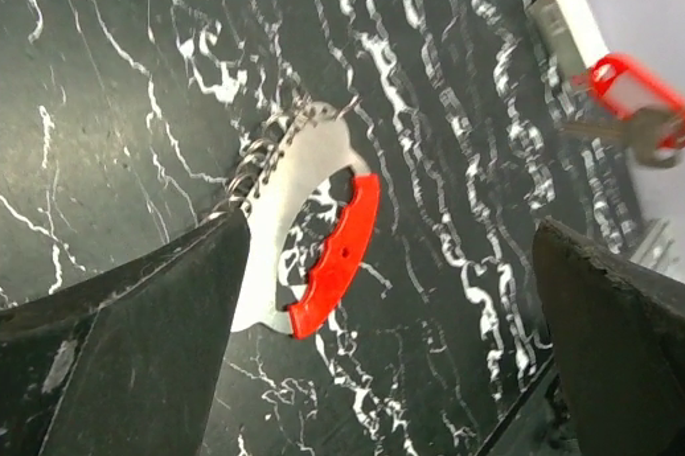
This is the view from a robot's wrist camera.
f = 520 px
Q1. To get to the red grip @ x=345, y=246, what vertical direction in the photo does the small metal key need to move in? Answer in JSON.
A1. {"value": "down"}

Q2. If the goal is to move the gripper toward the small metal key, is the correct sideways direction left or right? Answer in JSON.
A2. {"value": "right"}

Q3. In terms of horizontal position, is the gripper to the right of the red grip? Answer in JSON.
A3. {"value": true}

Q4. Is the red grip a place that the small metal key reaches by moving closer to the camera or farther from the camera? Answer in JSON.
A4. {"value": "farther"}

